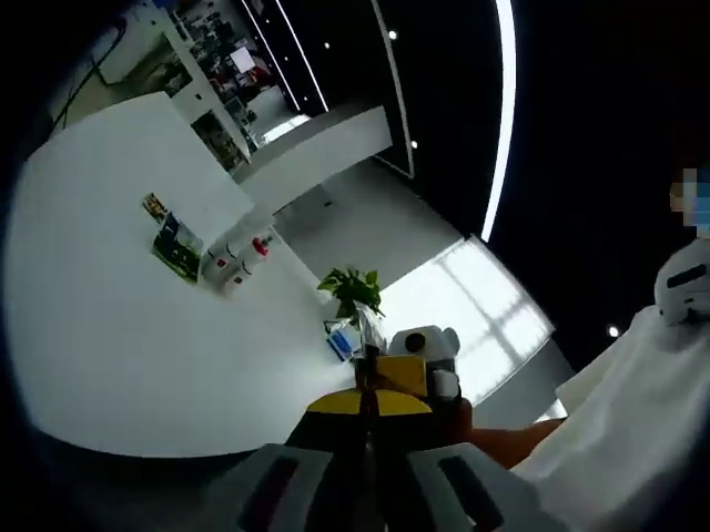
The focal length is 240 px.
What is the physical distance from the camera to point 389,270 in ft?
9.463

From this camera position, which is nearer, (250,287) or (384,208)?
(250,287)

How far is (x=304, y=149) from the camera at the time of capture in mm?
2433

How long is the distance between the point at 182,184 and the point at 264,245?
0.328m

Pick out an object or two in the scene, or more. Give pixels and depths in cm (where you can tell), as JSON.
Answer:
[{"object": "potted plant", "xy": [352, 294], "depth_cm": 124.2}, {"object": "white table", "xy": [101, 333]}, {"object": "dark green packet", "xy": [175, 246], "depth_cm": 32.2}, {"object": "thin grey sheet", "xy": [364, 333], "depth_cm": 12.6}]

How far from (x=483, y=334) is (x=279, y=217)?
3.425m

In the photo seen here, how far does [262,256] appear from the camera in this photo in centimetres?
45.1

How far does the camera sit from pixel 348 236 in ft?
10.482

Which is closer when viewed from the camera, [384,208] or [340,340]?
[340,340]

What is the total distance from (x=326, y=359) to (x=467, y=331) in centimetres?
205.3

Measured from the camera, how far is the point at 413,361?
0.131 m

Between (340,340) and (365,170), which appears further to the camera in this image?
(365,170)

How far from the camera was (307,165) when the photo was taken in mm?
2619

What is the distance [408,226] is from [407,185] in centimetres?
82.8

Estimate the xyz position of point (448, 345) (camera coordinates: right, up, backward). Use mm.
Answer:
(88, -69, -233)

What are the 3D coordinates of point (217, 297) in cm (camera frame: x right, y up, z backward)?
(-29.5, -3.4, -40.1)

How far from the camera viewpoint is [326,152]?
2601mm

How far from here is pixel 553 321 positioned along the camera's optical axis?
7.004ft
